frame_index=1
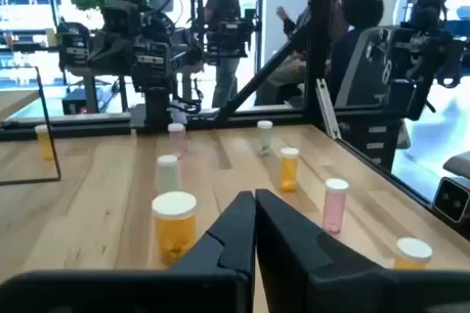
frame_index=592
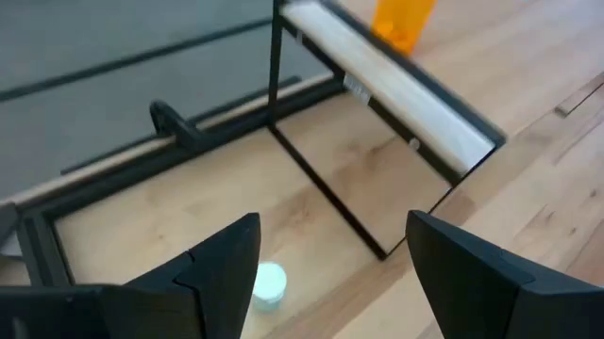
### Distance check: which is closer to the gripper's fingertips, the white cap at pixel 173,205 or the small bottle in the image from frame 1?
the white cap

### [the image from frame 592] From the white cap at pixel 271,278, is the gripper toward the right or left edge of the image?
right

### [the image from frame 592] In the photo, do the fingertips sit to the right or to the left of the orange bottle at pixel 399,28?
left

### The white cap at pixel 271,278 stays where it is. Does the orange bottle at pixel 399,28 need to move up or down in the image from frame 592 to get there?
down

